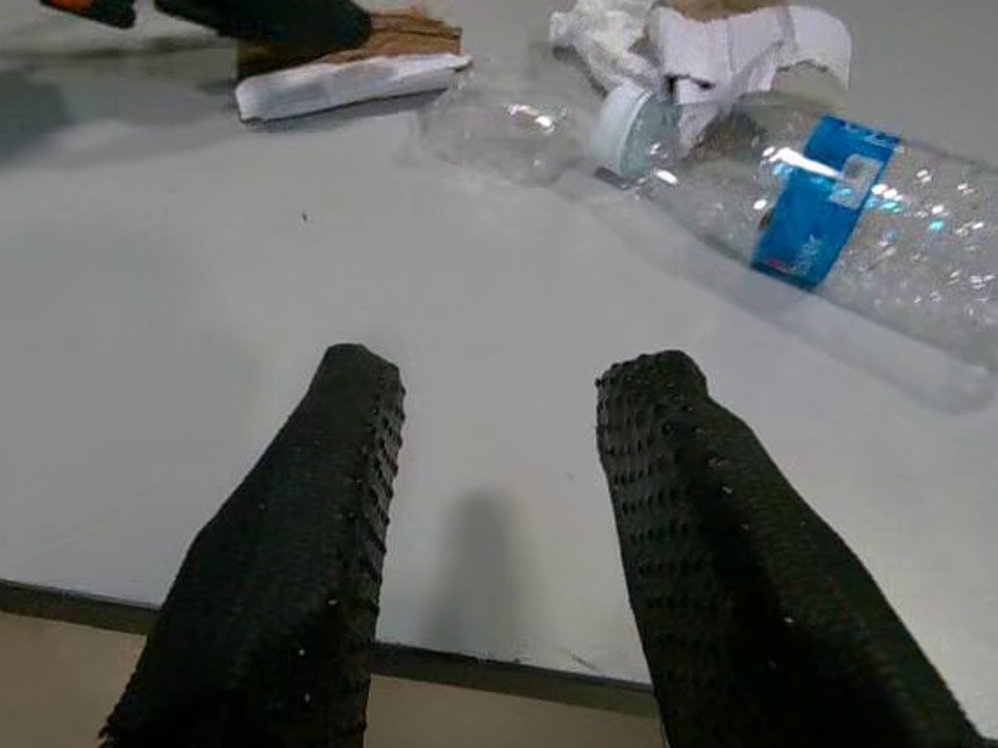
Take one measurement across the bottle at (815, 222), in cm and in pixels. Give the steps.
Actual size ≈ 5.0 cm
Edge pixels: (791, 282), (855, 125)
Size in the image = sqrt((855 - 791)^2 + (282 - 125)^2) = 170 px
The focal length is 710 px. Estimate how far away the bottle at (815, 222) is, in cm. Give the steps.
Distance = focal length * actual size / size in the image = 710 * 5.0 / 170 = 20.9 cm
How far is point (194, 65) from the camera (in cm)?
30.3
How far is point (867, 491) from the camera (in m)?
0.176
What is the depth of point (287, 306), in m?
0.205
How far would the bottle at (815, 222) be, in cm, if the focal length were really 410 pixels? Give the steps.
Distance = focal length * actual size / size in the image = 410 * 5.0 / 170 = 12.1 cm
